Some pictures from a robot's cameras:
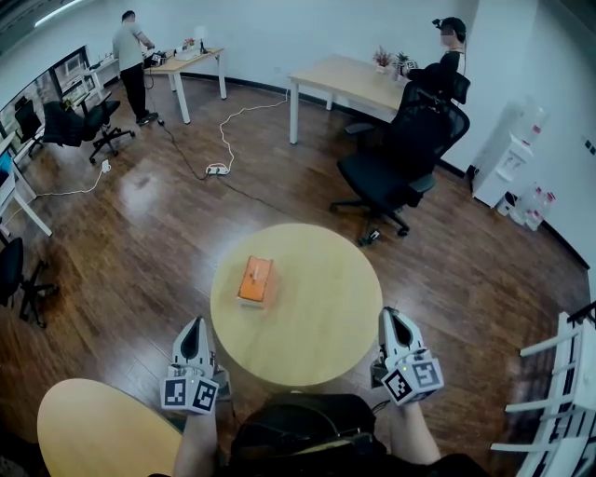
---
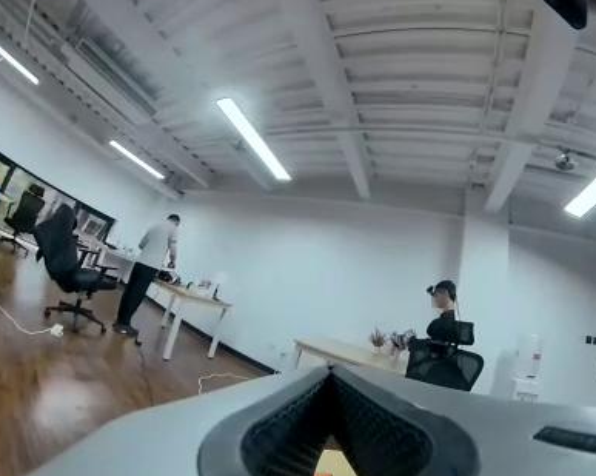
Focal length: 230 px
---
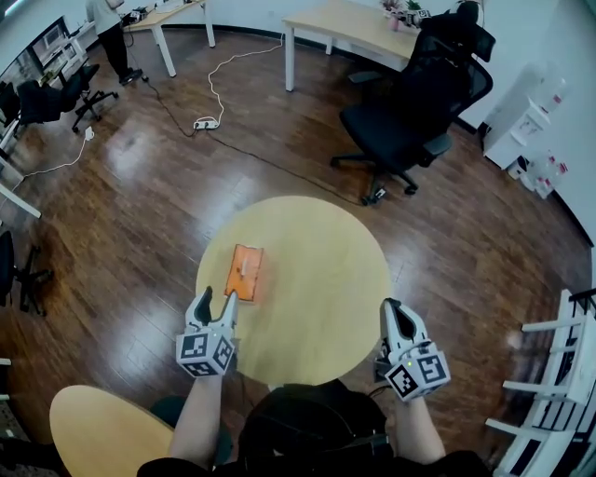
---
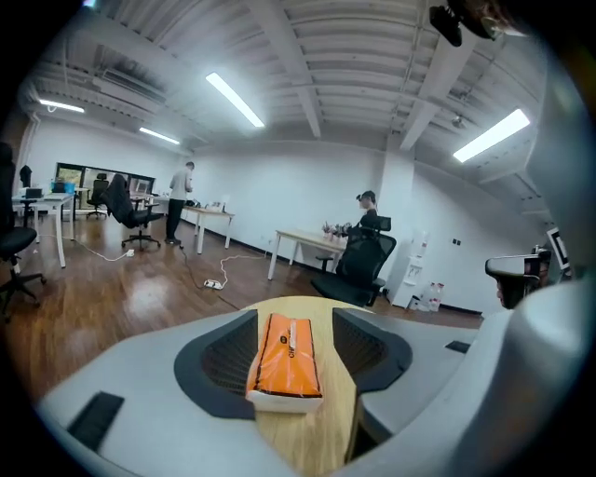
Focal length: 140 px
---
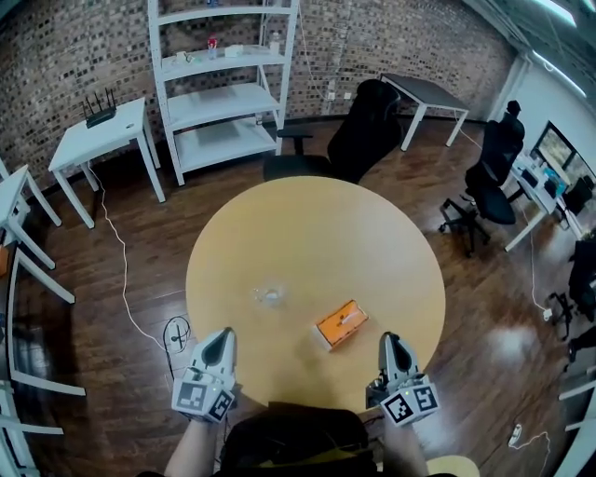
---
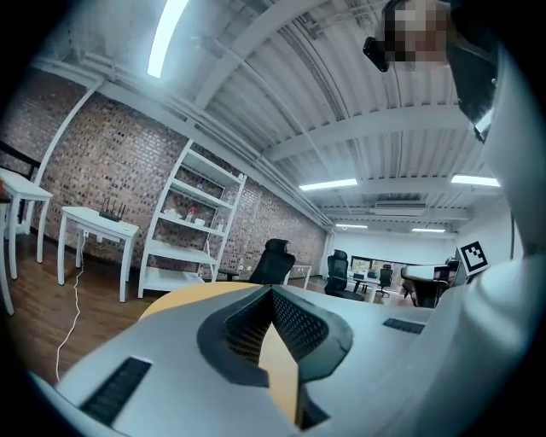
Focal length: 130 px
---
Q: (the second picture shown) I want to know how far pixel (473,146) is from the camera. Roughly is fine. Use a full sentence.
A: The photo places pixel (473,146) at a depth of 1.9 m.
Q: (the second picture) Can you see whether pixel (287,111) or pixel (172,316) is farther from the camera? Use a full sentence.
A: Depth comparison of pixel (287,111) and pixel (172,316): the farther is pixel (172,316).
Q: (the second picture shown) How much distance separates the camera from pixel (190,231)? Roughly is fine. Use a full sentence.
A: The depth of pixel (190,231) is 4.5 m.
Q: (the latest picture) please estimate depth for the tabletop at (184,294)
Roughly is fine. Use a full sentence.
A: The distance from the camera to the tabletop at (184,294) is 0.4 m.
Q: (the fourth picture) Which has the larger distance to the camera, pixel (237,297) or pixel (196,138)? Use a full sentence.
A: Of pixel (237,297) and pixel (196,138), the camera is farther from pixel (196,138).
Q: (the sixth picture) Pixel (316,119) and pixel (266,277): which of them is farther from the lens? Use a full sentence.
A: Out of pixel (316,119) and pixel (266,277), the one further from the camera is pixel (316,119).
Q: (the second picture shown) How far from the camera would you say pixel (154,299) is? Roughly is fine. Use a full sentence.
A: Pixel (154,299) has a depth from the camera of 4.4 m.
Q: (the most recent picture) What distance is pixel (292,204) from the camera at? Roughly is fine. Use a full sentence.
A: The z-distance from the camera to pixel (292,204) is 3.9 m.
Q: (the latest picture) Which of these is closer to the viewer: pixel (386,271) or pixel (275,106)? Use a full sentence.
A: Comparing how far pixel (386,271) and pixel (275,106) are from the camera, the nearer is pixel (275,106).
